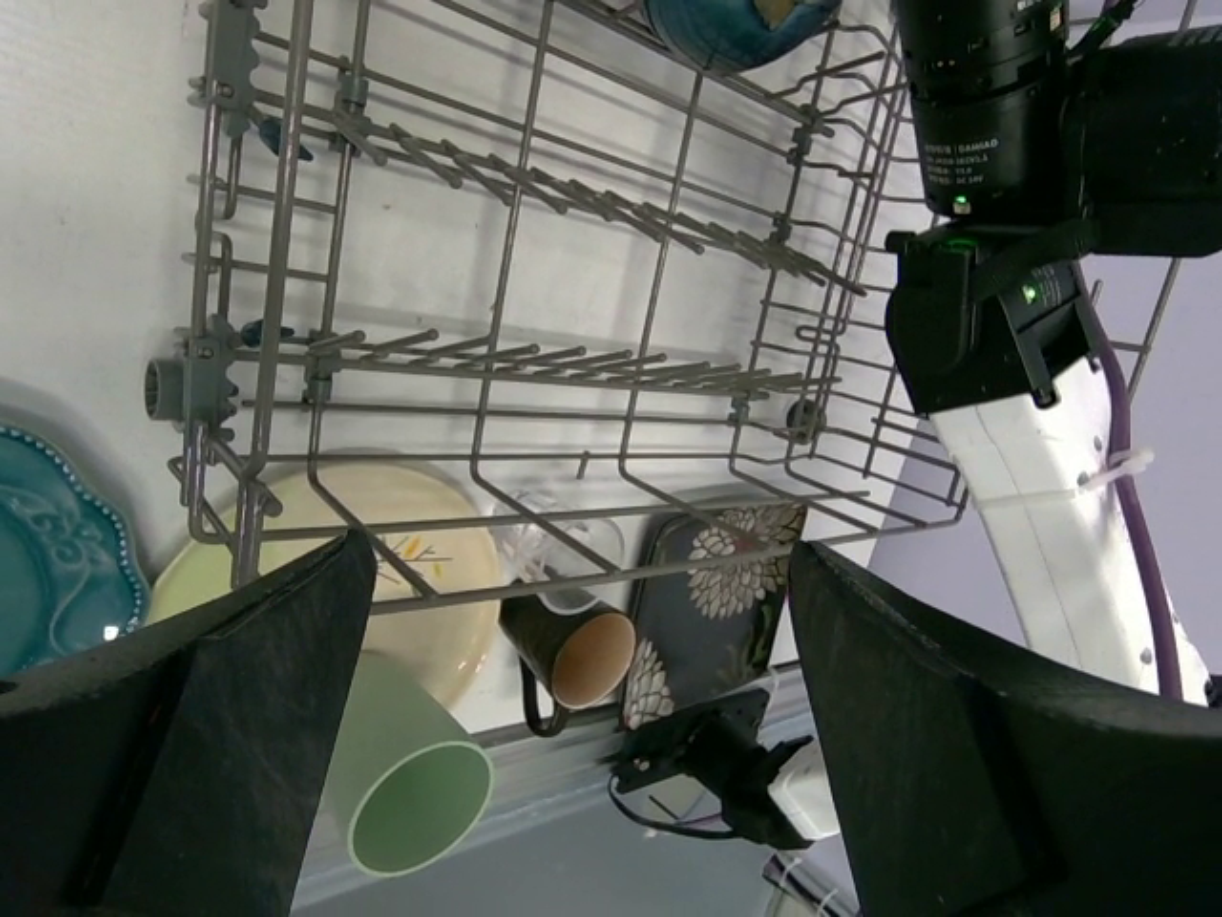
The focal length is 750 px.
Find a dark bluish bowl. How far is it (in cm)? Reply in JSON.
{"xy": [722, 37], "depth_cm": 34.7}
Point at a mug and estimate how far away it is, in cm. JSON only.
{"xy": [417, 791], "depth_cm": 40.7}
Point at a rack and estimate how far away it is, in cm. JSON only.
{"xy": [774, 400], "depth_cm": 61.0}
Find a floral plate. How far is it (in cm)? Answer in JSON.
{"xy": [707, 621], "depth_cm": 66.0}
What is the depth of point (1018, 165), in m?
0.283
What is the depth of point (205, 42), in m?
0.301
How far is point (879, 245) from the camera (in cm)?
60.5
